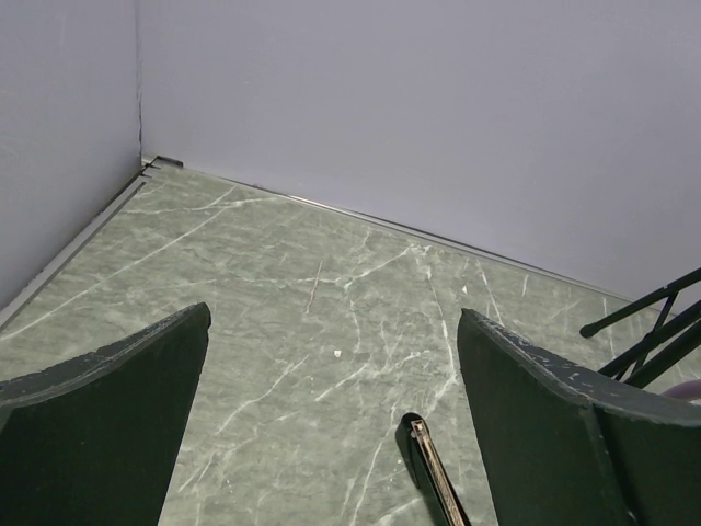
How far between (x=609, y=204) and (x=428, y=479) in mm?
540

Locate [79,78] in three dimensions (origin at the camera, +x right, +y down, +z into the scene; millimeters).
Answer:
(-309, -215, 487)

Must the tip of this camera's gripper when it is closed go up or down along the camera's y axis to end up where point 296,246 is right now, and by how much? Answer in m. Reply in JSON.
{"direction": "up", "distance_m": 0.046}

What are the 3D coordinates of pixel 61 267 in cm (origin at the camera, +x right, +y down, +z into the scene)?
(-32.5, 0.2, 48.1)

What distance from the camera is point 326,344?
0.51m

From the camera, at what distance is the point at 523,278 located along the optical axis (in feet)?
2.37

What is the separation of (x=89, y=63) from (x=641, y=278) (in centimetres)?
91.9

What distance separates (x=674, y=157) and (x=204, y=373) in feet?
2.33

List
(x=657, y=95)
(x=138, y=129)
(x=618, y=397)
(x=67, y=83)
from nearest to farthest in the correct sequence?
(x=618, y=397) < (x=67, y=83) < (x=657, y=95) < (x=138, y=129)

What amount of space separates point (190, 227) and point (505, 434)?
0.56 metres

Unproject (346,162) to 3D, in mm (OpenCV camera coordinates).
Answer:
(-4, -164, 682)

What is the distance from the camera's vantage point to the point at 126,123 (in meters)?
0.62

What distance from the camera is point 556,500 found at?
78mm

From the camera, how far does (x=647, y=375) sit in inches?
16.26

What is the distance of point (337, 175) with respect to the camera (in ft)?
2.29

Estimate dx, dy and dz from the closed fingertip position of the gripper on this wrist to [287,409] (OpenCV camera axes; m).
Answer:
(-0.056, 0.126, 0.281)

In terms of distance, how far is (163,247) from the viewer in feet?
1.79

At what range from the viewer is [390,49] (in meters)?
0.57

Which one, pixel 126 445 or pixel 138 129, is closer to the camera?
pixel 126 445

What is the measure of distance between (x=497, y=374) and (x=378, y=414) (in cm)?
37.1

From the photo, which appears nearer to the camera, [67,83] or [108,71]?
[67,83]

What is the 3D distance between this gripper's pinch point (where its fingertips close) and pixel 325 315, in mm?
392

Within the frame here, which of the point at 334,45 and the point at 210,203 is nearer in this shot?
the point at 334,45

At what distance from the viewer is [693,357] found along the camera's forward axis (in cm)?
69.1

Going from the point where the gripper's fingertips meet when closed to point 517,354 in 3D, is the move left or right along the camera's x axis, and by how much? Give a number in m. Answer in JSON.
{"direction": "right", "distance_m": 0.045}

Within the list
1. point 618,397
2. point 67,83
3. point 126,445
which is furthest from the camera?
point 67,83

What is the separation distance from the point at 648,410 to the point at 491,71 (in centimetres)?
60.8
